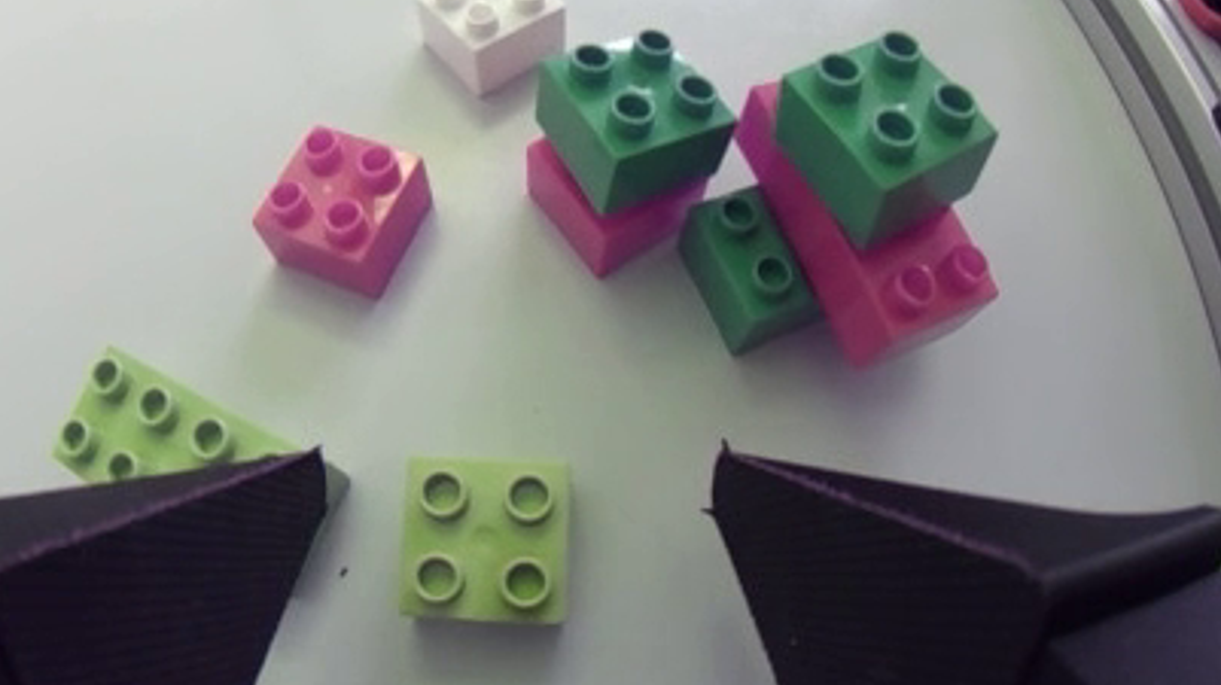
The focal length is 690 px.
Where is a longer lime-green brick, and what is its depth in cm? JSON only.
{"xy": [165, 427], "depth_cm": 13.0}
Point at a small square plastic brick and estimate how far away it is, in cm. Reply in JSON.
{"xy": [491, 540], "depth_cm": 12.0}
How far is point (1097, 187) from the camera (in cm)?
17.4
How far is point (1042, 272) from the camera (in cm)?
16.1
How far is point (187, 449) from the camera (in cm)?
12.9
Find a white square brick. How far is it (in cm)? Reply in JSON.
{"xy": [488, 19], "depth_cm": 17.5}
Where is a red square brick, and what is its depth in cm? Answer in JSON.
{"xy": [342, 205], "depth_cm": 15.2}
